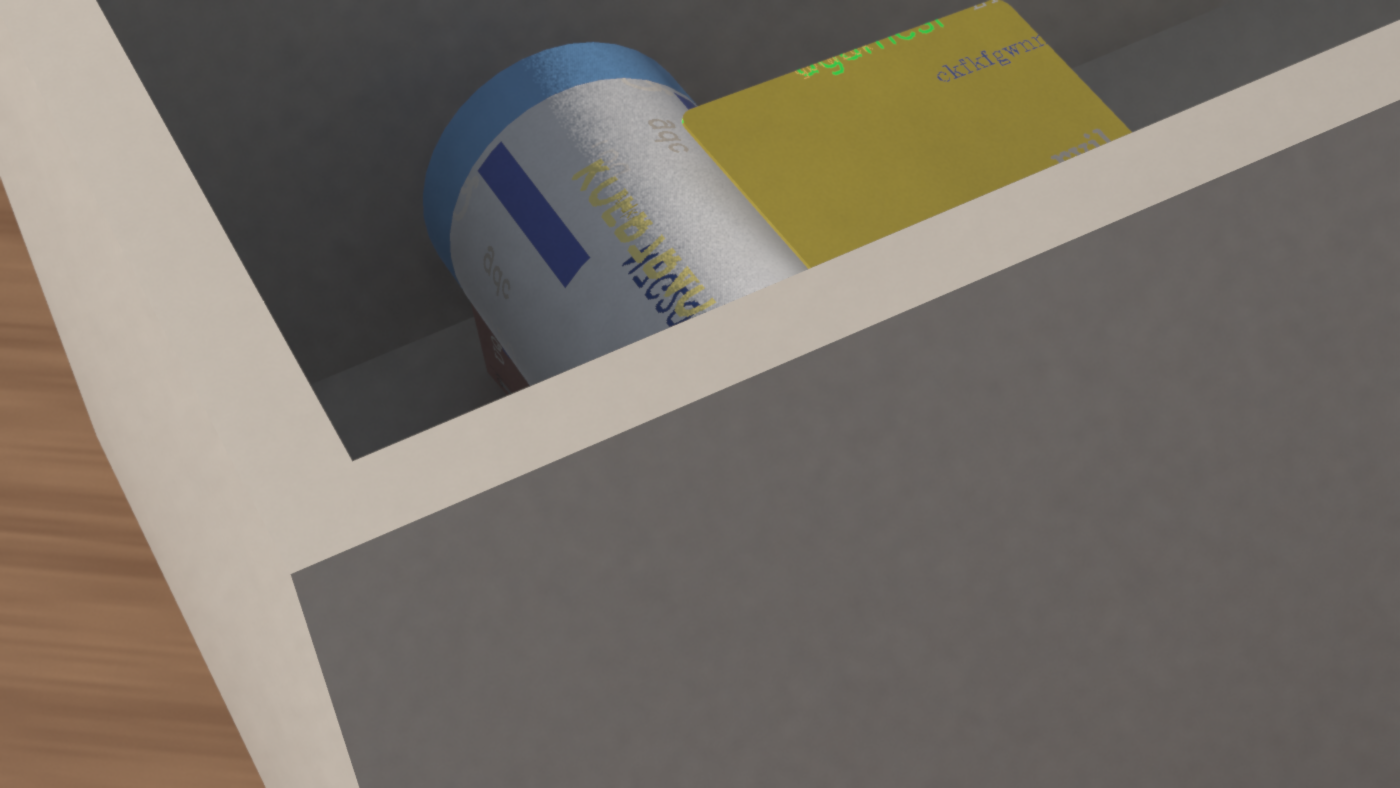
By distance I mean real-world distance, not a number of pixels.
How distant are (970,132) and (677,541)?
0.708 ft

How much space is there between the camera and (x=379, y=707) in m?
0.448

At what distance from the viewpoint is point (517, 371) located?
28.48 inches

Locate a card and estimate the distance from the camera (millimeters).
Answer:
(901, 129), 644 millimeters

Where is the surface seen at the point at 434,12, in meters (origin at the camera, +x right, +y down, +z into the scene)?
(-0.056, -0.080, 0.698)

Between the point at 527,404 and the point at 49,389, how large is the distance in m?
0.350

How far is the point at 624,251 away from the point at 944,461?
168mm

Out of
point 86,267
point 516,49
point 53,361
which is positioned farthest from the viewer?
point 53,361

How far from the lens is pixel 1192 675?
1.735 feet

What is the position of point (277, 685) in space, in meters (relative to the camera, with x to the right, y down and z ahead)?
(-0.067, 0.046, 0.527)

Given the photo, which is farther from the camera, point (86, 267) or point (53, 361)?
point (53, 361)

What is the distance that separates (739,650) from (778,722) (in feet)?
0.066

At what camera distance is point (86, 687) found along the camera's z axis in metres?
0.703

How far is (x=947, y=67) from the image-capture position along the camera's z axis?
0.659 m

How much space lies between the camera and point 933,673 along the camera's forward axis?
1.633 feet

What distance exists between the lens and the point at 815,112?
2.102ft

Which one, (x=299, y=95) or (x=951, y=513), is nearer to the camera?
(x=951, y=513)

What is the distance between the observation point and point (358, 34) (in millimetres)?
693
